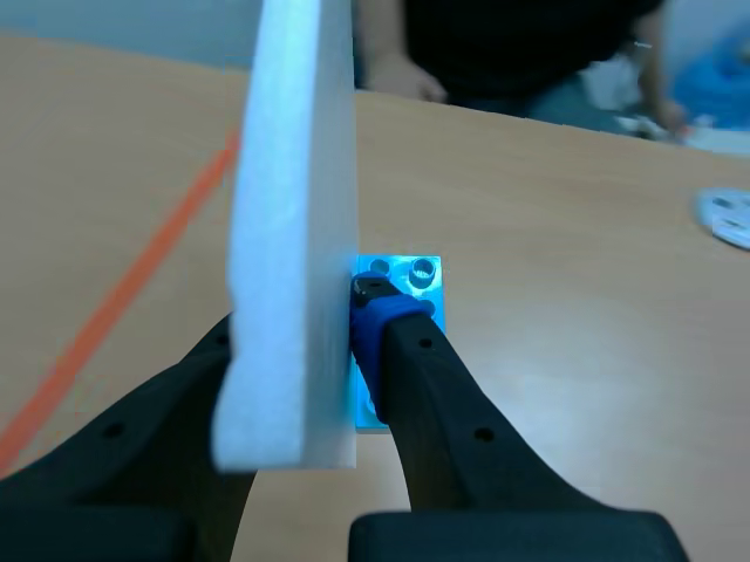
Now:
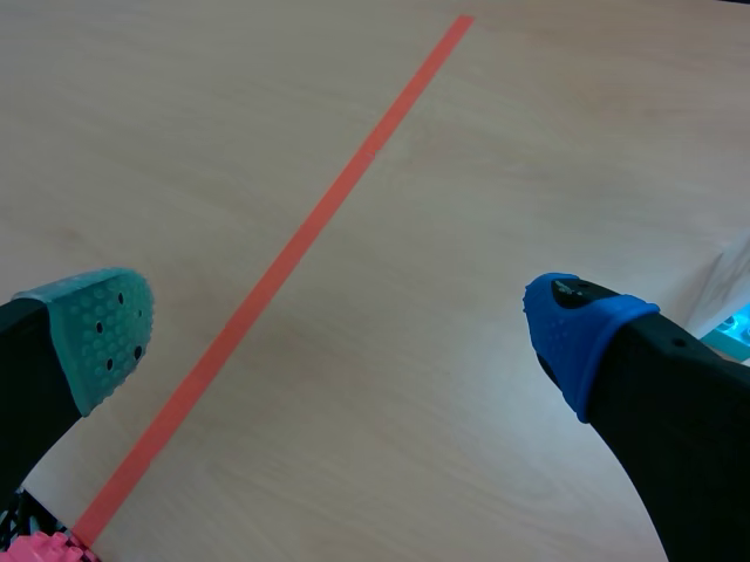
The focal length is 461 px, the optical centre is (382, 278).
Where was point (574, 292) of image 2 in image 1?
on the gripper
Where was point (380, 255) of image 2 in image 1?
hidden
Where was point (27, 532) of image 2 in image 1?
out of view
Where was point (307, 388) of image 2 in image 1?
out of view
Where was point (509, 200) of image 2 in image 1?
hidden
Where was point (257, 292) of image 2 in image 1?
out of view
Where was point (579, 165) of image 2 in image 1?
hidden
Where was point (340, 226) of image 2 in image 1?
[66, 413]
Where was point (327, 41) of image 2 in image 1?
[73, 157]
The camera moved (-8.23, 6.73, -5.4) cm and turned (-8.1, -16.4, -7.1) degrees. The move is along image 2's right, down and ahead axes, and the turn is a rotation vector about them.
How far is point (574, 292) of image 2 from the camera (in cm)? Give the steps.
In image 1: it moves with the camera, so can't triangulate
Depth by eye ~ 9.5 cm
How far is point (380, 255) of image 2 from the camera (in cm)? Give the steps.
In image 1: hidden, so can't triangulate
Depth by eye ~ 38.0 cm
